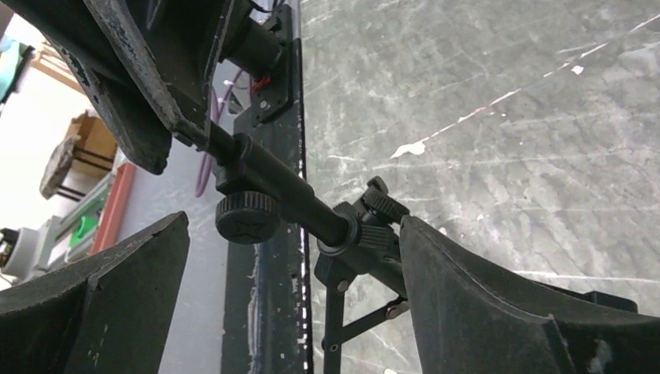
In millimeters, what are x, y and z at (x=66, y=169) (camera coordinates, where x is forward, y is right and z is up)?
(2261, -1419, 91)

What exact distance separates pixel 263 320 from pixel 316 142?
0.188 meters

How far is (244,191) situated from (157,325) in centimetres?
5.7

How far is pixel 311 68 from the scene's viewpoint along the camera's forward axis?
53.0 cm

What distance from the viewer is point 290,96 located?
52.8cm

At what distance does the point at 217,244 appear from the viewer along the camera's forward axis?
1.703 ft

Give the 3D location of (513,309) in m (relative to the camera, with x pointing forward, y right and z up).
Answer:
(0.071, 0.029, -0.019)

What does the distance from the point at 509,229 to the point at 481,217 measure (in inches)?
0.82

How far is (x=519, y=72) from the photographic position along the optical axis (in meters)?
0.327

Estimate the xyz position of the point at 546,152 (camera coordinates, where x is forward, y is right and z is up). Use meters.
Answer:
(0.292, 0.142, 0.023)

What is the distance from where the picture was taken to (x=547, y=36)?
0.322 m

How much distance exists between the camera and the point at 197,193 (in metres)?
0.597

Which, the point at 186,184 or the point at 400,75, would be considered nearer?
the point at 400,75

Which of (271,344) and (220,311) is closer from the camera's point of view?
(271,344)

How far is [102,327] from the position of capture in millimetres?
87

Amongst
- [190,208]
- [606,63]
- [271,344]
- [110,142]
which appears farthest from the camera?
[110,142]

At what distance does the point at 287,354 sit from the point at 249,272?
0.342 ft

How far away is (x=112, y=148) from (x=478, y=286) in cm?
270.9

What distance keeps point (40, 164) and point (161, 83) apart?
2984 mm

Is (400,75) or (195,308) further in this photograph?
(195,308)

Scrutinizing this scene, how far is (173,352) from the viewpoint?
0.500 meters

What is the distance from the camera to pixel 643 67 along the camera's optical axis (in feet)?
0.884

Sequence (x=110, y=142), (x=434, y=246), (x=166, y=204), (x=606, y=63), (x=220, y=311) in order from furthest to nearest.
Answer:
1. (x=110, y=142)
2. (x=166, y=204)
3. (x=220, y=311)
4. (x=606, y=63)
5. (x=434, y=246)
